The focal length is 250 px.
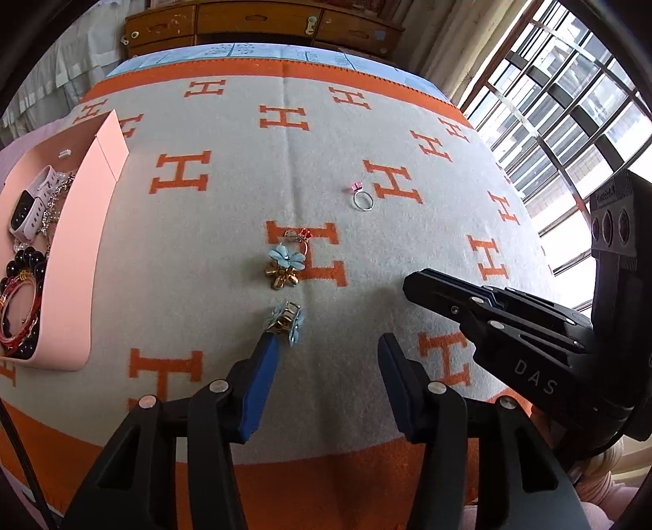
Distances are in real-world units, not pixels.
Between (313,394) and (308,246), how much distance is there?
8.7cm

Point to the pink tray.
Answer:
[77, 253]

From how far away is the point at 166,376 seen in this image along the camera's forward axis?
104 mm

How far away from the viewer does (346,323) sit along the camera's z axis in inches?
5.54

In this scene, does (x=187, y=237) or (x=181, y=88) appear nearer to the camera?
(x=187, y=237)

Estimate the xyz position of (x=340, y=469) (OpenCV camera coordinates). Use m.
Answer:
(0.008, 0.104, 0.106)

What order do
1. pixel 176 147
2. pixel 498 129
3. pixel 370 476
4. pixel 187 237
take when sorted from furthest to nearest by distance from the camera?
pixel 498 129, pixel 176 147, pixel 187 237, pixel 370 476

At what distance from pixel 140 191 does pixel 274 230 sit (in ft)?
0.35

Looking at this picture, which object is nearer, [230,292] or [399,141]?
[230,292]

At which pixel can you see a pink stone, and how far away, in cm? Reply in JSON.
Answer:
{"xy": [362, 198], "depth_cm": 18.1}

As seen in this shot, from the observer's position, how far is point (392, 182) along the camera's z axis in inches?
7.81

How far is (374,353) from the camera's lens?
0.452 ft

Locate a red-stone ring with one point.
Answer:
[299,236]

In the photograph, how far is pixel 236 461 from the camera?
96 mm

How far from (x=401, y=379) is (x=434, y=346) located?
0.273 feet

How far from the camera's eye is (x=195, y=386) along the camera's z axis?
0.11m

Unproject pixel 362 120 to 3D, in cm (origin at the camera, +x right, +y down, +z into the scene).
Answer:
(4.0, -16.7, 23.1)

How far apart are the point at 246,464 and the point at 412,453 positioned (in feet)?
0.31

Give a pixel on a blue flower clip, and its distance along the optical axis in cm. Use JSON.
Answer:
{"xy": [287, 321], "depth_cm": 12.3}

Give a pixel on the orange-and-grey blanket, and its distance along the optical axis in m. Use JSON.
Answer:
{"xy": [228, 162], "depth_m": 0.164}

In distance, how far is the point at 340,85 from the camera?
259 millimetres

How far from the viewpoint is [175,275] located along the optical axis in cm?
12.5
